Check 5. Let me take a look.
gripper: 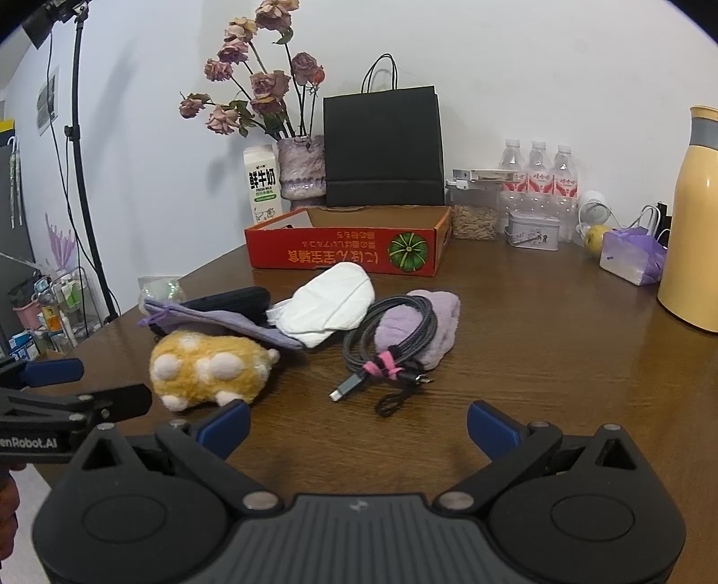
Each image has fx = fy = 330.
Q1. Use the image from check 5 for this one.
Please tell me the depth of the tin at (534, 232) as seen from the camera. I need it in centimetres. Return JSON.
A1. {"value_cm": 58.2}

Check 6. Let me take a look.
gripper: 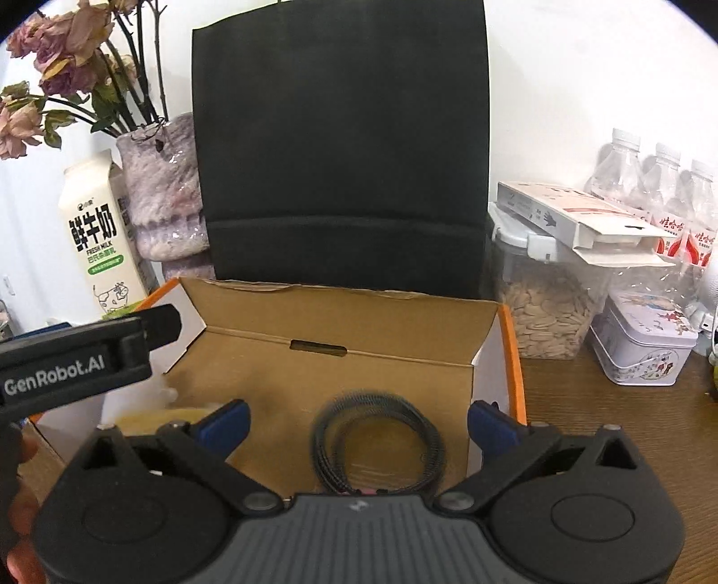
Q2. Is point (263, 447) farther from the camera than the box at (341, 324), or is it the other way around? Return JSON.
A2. {"value": "box at (341, 324)"}

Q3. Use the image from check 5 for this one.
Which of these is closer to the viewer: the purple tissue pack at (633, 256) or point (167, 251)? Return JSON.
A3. {"value": "purple tissue pack at (633, 256)"}

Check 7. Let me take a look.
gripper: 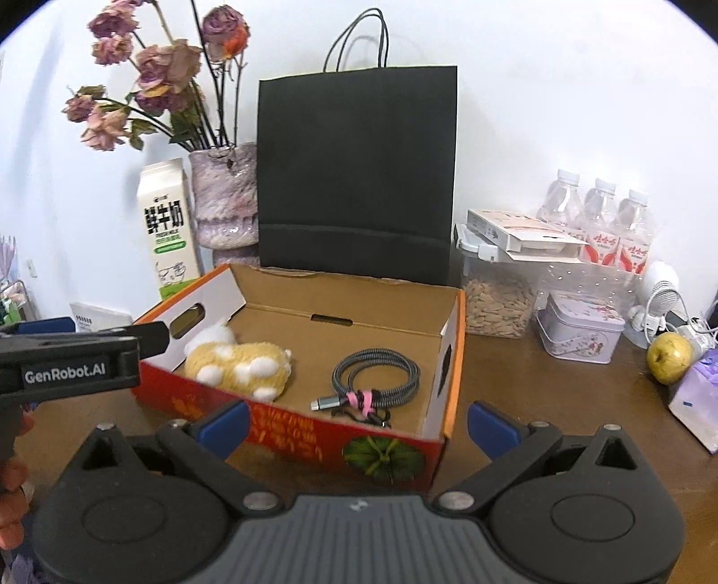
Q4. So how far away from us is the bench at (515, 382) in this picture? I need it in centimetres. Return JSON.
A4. {"value_cm": 34.2}

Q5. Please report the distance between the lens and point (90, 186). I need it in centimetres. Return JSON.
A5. {"value_cm": 60.4}

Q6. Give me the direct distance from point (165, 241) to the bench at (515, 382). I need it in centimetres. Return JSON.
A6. {"value_cm": 50.2}

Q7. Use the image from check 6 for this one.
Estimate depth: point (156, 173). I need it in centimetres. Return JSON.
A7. {"value_cm": 25.6}

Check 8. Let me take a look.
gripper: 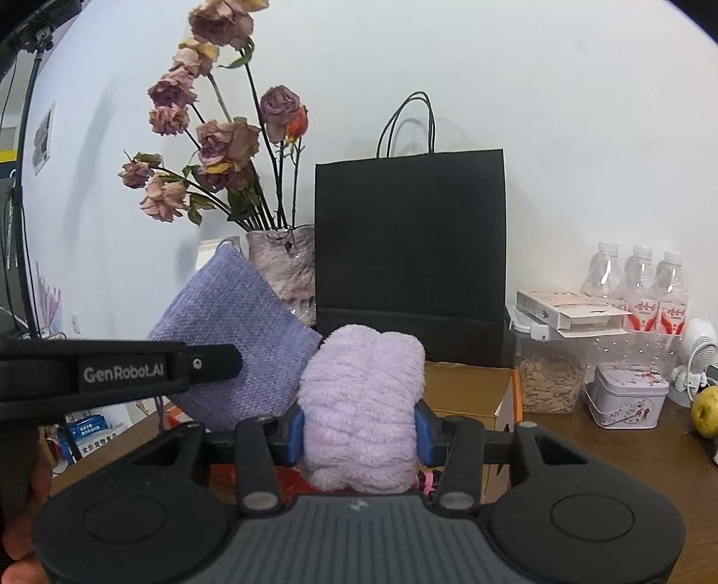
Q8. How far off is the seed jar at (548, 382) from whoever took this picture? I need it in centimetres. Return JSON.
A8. {"value_cm": 37.3}

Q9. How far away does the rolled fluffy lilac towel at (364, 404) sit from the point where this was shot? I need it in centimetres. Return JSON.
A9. {"value_cm": 11.0}

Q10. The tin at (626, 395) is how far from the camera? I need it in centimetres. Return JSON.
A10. {"value_cm": 30.9}

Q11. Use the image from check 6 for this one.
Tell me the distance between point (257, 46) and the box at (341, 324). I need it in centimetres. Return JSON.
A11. {"value_cm": 25.7}

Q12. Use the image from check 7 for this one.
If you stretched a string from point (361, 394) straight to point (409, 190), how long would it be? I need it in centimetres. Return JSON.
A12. {"value_cm": 22.4}

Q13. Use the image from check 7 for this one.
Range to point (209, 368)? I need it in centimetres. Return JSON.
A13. {"value_cm": 27.4}

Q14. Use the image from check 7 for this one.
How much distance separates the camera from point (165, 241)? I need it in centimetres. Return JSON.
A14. {"value_cm": 41.9}

